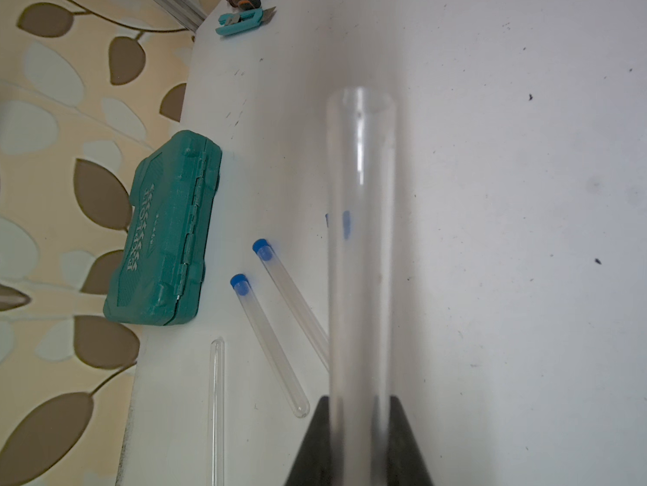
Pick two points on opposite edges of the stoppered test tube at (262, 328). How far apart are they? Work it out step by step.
Real size ~ 15.6 cm
Edge pixels: (236, 275), (305, 416)
Size in pixels = sqrt((305 - 236)**2 + (416 - 275)**2) = 157 px
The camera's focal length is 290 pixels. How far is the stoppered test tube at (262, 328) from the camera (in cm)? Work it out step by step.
Distance from the camera = focal length * real size / size in pixels = 290 * 15.6 / 157 = 28.8 cm
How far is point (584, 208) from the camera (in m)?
0.155
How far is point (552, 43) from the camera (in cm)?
18.3
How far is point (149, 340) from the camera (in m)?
0.442
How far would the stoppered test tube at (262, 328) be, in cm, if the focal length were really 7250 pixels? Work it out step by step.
Distance from the camera = focal length * real size / size in pixels = 7250 * 15.6 / 157 = 720.4 cm
